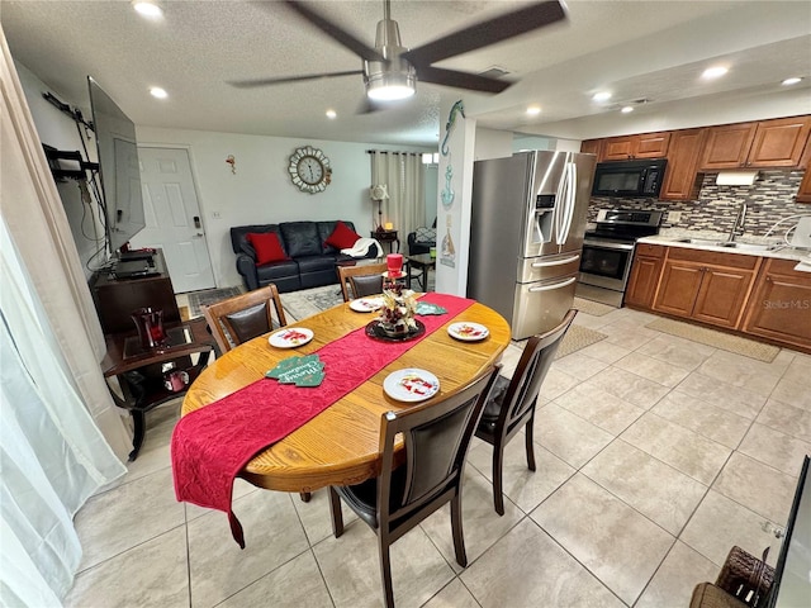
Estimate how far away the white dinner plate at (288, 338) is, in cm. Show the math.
Edges: (268, 340), (314, 336)
Actual size ≈ 22.4 cm
Apparent size = sqrt((314 - 268)^2 + (340 - 336)^2) = 46 px
Focal length ≈ 320 px
Distance from the camera = focal length * actual size / apparent size = 320 * 22.4 / 46 = 155.8 cm
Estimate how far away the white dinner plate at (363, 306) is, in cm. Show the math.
Edges: (348, 305), (382, 305)
Actual size ≈ 21.1 cm
Apparent size = 382 - 348 = 34 px
Distance from the camera = focal length * actual size / apparent size = 320 * 21.1 / 34 = 198.6 cm
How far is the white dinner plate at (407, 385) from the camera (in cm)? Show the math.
Edges: (382, 385), (440, 385)
Actual size ≈ 21.1 cm
Apparent size = 440 - 382 = 58 px
Distance from the camera = focal length * actual size / apparent size = 320 * 21.1 / 58 = 116.4 cm
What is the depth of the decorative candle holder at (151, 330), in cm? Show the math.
Edges: (148, 307), (149, 348)
Actual size ≈ 24.0 cm
Apparent size = sqrt((149 - 148)^2 + (348 - 307)^2) = 41 px
Distance from the camera = focal length * actual size / apparent size = 320 * 24.0 / 41 = 187.3 cm
